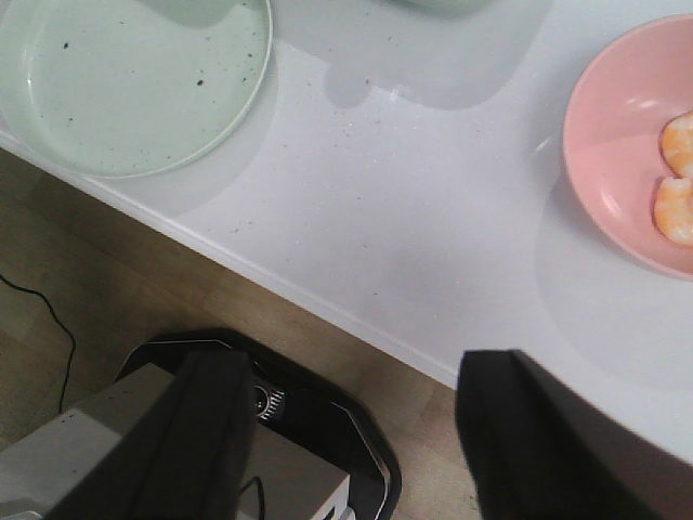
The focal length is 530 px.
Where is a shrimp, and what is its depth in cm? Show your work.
Pixel: (677, 134)
Edge pixels: (676, 117), (676, 172)
Size in the image = 172 − 117 = 55 px
Real size ≈ 3.2 cm
Depth = focal length × real size ÷ size in the image = 530 × 3.2 ÷ 55 = 30.8 cm
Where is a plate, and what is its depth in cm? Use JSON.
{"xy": [123, 87], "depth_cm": 35.5}
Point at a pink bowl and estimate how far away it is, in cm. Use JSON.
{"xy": [636, 86], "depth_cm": 29.3}
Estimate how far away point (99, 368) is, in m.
1.138
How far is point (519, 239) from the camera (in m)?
0.312
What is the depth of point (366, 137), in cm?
33.5
